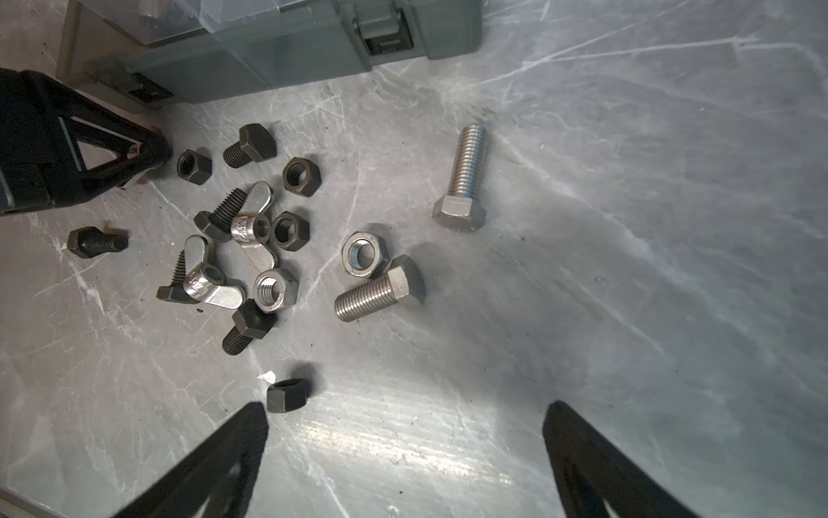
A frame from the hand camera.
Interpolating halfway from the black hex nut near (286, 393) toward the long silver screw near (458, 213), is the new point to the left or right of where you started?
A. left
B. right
B. right

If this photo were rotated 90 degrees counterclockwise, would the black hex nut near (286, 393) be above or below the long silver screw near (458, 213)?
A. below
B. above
A. below

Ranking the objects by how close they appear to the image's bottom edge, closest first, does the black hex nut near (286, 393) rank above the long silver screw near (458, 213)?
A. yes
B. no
A. yes

